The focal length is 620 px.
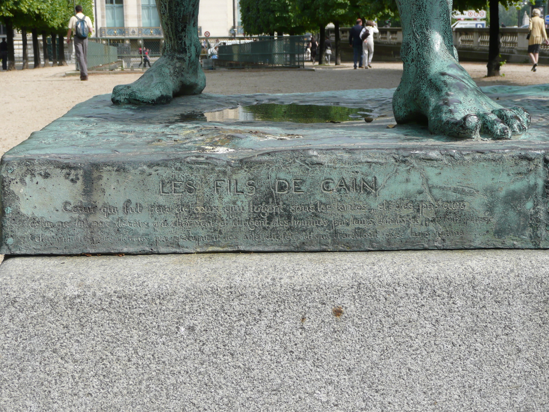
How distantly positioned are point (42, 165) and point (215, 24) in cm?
4992

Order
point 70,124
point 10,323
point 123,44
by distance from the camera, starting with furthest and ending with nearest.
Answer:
point 123,44, point 70,124, point 10,323

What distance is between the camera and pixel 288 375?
5.76ft

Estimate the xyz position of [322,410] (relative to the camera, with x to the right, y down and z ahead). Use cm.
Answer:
(14, 58, 176)

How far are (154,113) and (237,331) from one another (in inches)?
54.1

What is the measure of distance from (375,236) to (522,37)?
22805 mm

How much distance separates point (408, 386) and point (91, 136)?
52.4 inches

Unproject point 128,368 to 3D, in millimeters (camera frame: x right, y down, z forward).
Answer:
(-409, 455, 1732)

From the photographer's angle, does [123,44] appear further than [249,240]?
Yes

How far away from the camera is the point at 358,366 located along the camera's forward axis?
5.79ft

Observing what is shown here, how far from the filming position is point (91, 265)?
1.78 metres

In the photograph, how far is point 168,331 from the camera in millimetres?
1732

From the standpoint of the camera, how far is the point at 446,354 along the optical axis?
177 centimetres

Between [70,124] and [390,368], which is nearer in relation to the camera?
[390,368]

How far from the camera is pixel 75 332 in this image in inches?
67.6

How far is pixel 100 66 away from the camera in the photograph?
22.9 meters

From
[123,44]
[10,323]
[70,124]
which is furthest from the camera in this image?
[123,44]

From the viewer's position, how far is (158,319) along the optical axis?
5.66 ft

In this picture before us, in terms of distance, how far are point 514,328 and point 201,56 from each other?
27.5 meters

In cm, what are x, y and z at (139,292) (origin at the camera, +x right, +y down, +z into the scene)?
(-37, 24, 171)

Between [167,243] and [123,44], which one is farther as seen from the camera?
[123,44]

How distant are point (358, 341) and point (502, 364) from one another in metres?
0.42

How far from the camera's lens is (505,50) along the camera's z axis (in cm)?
2278
